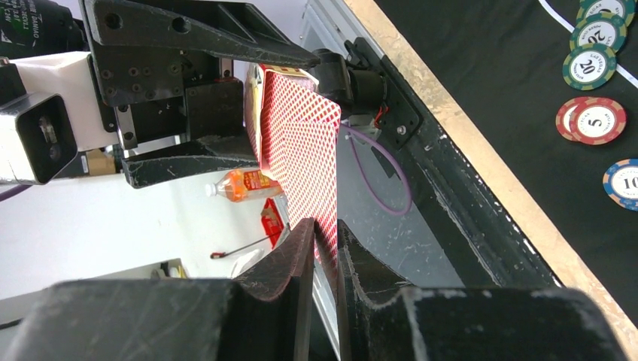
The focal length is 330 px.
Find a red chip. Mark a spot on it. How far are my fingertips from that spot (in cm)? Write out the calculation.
Where the fingertips would meet: at (320, 242), depth ≈ 14.8 cm
Red chip: at (599, 116), depth ≈ 27.7 cm
Ahead = object depth − fingertip depth = 27.7 − 14.8 = 12.9 cm
Right of the fingertips ≈ 23.7 cm
Down from the fingertips ≈ -8.5 cm
Total distance = √(ahead² + right² + down²) = √(12.9² + 23.7² + (-8.5)²) = 28.3 cm
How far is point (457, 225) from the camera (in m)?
0.43
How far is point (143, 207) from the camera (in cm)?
249.0
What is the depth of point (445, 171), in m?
0.44
